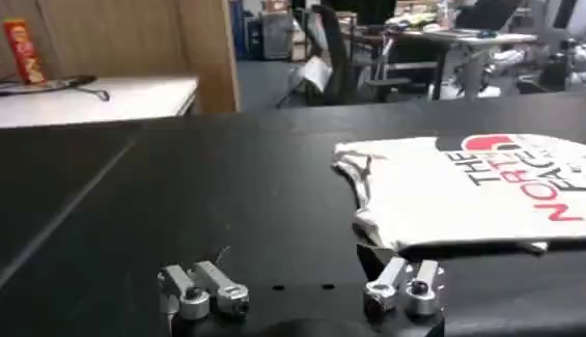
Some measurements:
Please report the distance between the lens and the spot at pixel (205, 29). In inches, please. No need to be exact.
47 in, roughly.
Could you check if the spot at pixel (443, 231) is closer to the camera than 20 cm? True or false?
false
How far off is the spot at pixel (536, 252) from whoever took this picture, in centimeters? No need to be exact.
Roughly 31 cm from the viewpoint.
